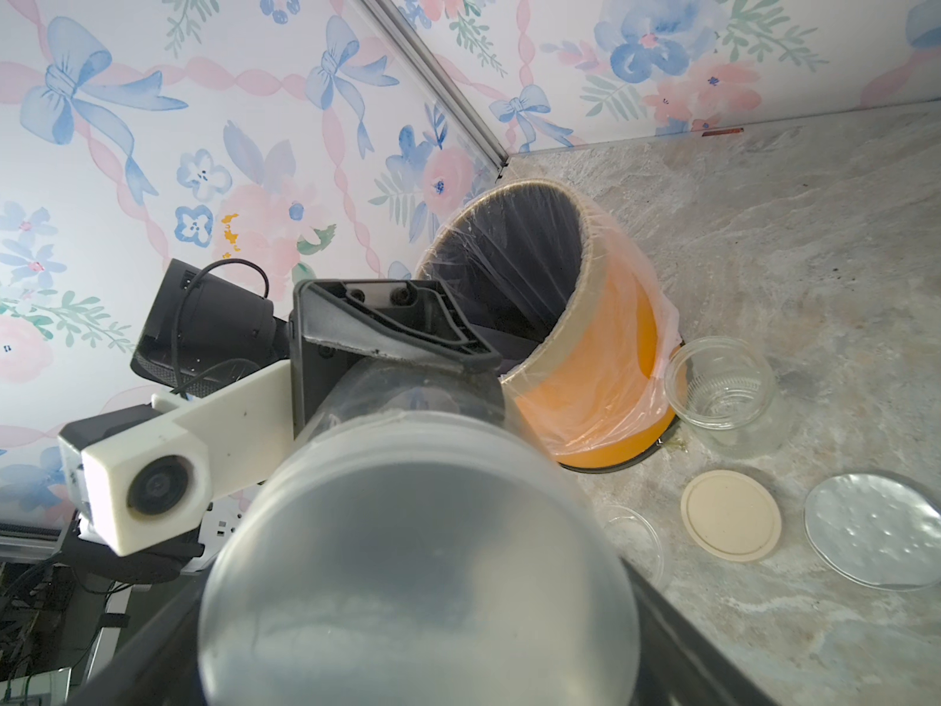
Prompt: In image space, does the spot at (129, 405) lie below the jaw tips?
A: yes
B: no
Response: B: no

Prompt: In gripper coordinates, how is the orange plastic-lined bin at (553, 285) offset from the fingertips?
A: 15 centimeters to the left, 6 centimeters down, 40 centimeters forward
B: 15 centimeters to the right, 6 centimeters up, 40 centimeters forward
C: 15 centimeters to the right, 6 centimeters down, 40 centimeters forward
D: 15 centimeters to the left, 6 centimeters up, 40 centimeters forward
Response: C: 15 centimeters to the right, 6 centimeters down, 40 centimeters forward

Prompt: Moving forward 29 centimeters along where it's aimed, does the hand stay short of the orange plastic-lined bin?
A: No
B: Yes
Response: B: Yes

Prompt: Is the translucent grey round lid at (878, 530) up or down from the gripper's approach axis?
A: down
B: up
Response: A: down

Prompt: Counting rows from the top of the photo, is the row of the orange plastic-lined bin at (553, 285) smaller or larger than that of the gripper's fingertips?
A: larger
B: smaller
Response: B: smaller

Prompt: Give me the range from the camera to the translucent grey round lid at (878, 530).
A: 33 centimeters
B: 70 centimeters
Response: A: 33 centimeters

